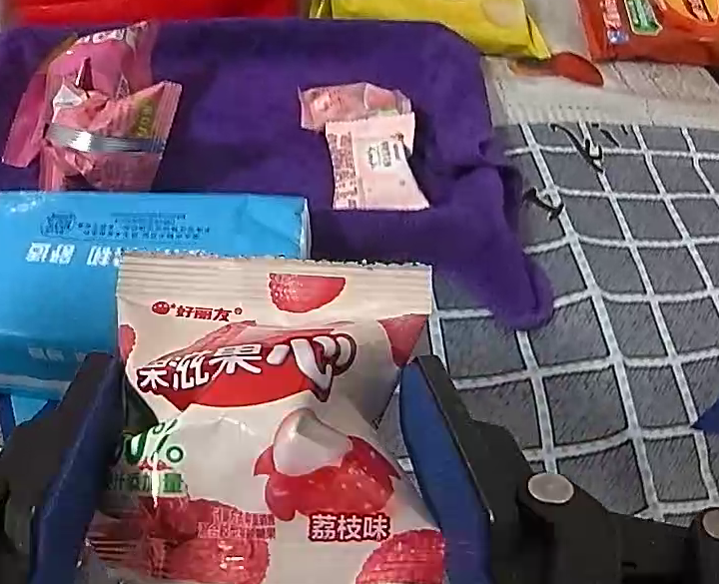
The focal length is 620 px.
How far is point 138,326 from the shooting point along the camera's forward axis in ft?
0.39

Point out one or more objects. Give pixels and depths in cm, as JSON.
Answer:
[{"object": "purple towel", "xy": [242, 102], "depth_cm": 39.7}]

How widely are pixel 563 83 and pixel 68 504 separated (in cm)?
45.5

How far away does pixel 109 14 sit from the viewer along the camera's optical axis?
0.42 metres

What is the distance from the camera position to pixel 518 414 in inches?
10.33

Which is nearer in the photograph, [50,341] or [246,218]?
[50,341]

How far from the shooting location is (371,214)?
0.945 ft

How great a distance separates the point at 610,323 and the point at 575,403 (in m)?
0.05

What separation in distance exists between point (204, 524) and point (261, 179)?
0.28 m

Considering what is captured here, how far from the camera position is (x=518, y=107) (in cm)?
41.0

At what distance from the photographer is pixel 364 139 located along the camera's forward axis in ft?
1.13

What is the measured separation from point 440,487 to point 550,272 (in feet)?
0.79

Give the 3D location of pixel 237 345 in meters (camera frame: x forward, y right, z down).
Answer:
(0.112, -0.022, 0.010)

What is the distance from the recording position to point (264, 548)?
92 millimetres

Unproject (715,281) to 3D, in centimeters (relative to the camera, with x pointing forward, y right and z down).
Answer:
(31.3, 20.7, 0.0)

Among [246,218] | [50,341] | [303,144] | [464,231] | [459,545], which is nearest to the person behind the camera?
[459,545]

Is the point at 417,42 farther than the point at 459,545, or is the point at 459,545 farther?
the point at 417,42

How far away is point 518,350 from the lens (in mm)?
287
